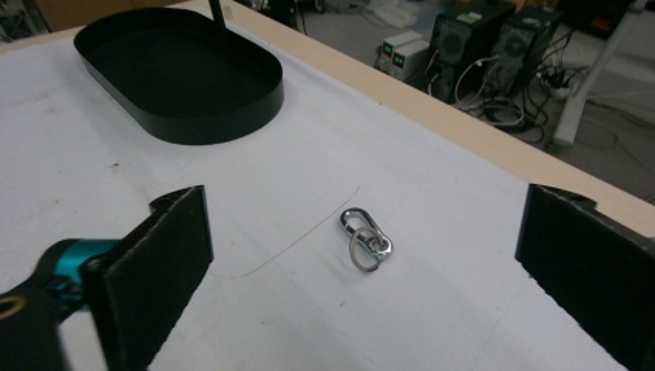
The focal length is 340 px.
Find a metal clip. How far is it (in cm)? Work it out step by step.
Pixel: (366, 235)
Edges: (341, 214), (381, 263)
Span in pixels = √((381 - 341)² + (263 - 214)²) = 63 px
True span ≈ 4.6 cm
Distance = focal length · true span / span in pixels = 340 · 4.6 / 63 = 24.8 cm
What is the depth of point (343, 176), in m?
0.28
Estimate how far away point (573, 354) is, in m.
0.19
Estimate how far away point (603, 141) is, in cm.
138.4
